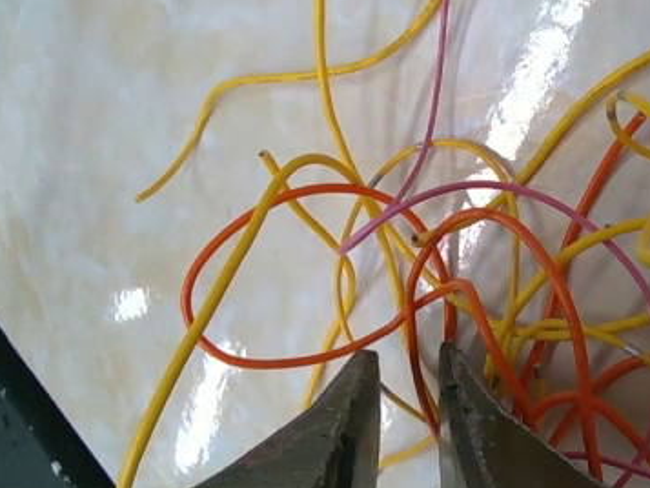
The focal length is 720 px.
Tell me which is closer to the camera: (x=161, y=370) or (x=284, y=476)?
(x=284, y=476)

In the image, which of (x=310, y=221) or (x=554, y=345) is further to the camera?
(x=310, y=221)

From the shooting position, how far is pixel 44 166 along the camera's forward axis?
0.266 meters

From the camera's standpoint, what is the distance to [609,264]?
124 millimetres

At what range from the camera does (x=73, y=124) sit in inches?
9.85

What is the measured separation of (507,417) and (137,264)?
156 mm

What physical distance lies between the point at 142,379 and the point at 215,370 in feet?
0.126

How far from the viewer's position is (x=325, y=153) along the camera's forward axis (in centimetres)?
17.2

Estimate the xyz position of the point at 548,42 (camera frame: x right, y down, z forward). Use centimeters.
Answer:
(4.2, -3.8, 13.0)

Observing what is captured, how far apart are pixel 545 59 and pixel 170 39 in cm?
11.8

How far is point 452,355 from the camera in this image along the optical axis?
0.441 ft

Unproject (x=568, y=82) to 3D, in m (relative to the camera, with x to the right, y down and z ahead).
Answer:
(0.045, -0.030, 0.128)

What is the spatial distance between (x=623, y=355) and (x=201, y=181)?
4.97 inches

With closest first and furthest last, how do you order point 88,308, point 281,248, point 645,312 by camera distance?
point 645,312, point 281,248, point 88,308

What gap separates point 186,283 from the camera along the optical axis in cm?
19.6

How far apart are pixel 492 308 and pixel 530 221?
2.0 cm

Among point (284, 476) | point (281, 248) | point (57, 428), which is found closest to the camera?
point (284, 476)

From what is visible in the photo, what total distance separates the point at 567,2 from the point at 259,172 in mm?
90

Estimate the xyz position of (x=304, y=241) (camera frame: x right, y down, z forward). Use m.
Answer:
(-0.004, -0.001, 0.179)

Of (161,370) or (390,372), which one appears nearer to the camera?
(390,372)

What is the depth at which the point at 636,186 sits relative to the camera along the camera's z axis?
0.395ft

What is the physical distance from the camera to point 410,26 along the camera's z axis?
152 millimetres

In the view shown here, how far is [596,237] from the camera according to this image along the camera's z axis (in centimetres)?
12.3
